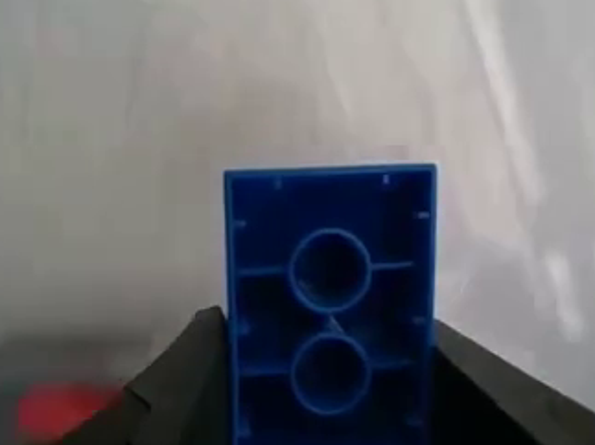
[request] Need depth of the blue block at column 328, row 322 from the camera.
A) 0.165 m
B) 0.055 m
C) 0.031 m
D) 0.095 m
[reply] D) 0.095 m
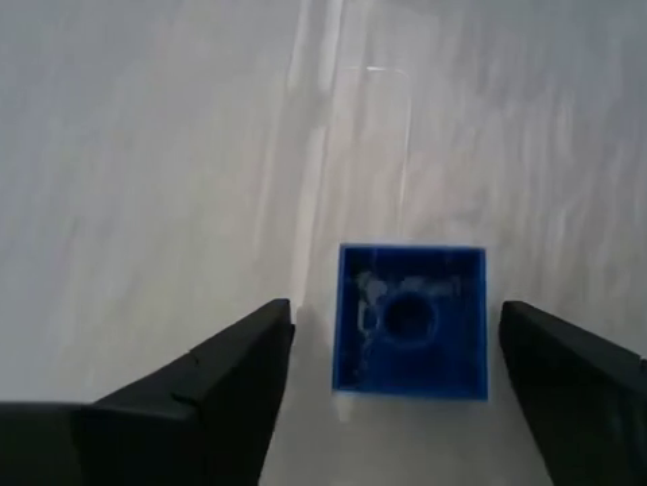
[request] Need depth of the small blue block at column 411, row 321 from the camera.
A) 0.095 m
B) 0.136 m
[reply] A) 0.095 m
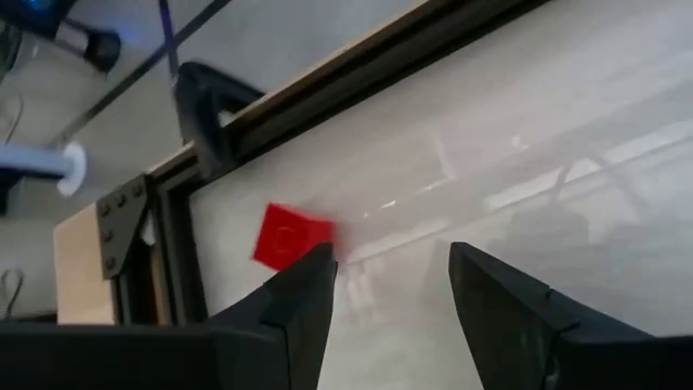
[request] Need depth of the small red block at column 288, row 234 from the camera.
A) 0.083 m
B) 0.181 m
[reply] B) 0.181 m
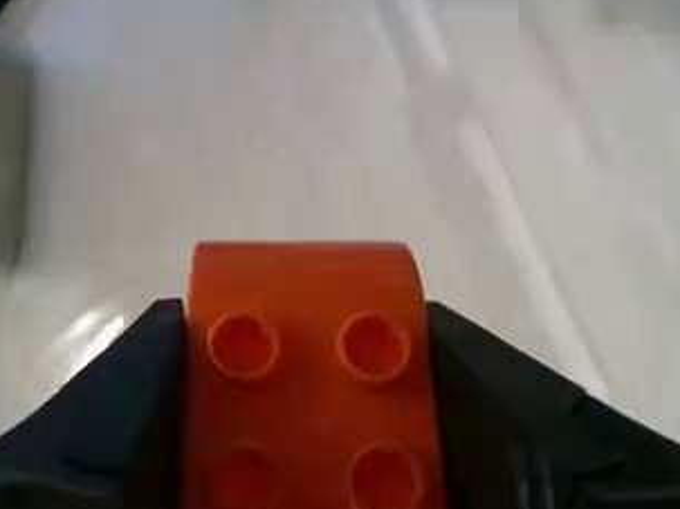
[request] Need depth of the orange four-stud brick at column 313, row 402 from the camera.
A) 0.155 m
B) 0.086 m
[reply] B) 0.086 m
